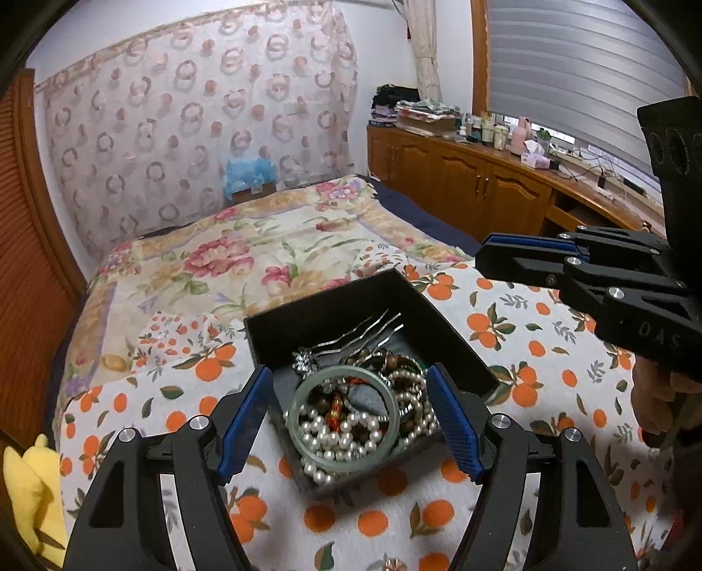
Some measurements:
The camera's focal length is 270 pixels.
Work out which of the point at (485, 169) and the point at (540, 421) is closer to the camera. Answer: point at (540, 421)
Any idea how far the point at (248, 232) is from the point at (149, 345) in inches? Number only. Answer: 24.3
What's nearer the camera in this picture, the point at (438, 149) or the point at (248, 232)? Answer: point at (248, 232)
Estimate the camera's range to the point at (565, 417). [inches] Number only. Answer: 6.5
